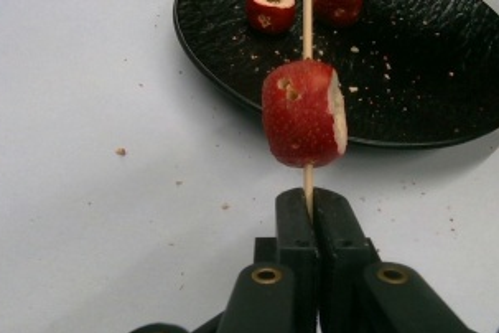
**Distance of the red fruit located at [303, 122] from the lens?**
8.1 centimeters

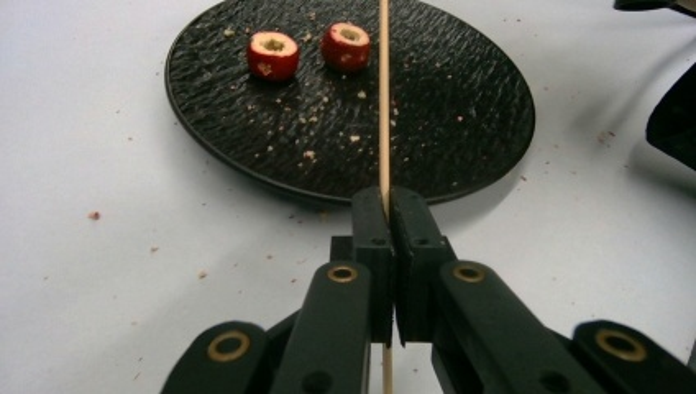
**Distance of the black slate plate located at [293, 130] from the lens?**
18.2 centimeters

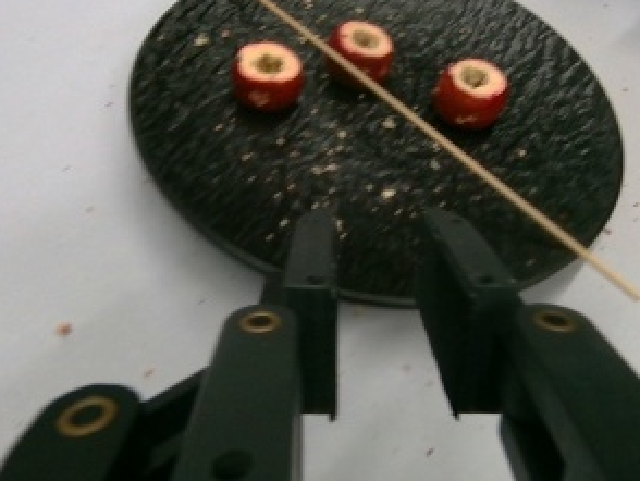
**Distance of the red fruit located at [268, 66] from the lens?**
20.2 centimeters

